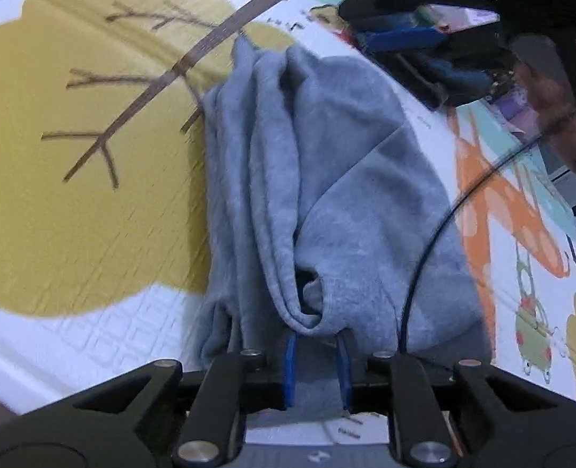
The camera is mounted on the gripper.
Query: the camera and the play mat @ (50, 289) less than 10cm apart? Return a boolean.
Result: False
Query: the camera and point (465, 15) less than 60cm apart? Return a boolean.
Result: False
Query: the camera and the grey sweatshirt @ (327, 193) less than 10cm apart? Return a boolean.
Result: False
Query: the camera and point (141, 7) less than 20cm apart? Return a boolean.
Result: False
